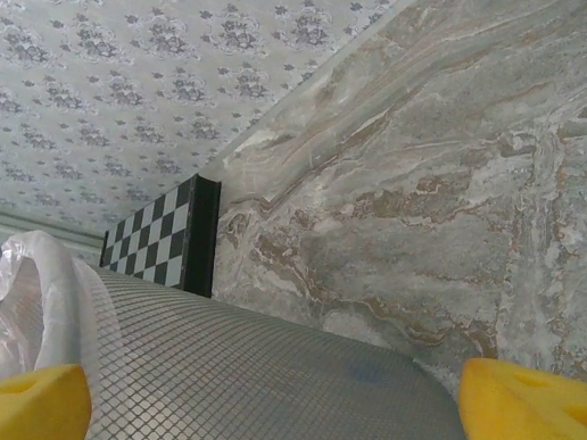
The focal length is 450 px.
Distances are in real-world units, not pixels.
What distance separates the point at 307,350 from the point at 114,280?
0.120 meters

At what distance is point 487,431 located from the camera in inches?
3.38

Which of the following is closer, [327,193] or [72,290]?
[72,290]

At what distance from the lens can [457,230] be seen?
358mm

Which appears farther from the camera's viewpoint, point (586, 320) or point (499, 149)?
point (499, 149)

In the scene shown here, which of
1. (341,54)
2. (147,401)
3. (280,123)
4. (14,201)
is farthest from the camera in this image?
(14,201)

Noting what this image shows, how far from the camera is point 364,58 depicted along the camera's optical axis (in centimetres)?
50.0

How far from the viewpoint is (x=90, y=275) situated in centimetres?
18.5

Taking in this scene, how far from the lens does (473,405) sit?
9.1 centimetres

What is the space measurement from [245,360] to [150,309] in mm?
51

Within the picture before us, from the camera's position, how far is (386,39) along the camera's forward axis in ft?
1.579

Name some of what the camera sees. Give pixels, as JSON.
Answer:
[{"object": "bin", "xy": [257, 397]}]

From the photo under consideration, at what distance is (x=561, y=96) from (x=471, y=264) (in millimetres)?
137

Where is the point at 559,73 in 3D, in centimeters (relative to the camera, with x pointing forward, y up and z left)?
(33.2, 10.8, -19.4)

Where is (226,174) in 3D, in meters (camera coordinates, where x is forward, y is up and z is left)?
(0.660, 0.068, 0.100)

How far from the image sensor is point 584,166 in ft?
0.994

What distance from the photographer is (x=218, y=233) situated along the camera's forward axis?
0.630 meters

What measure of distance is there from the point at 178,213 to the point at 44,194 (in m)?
0.329
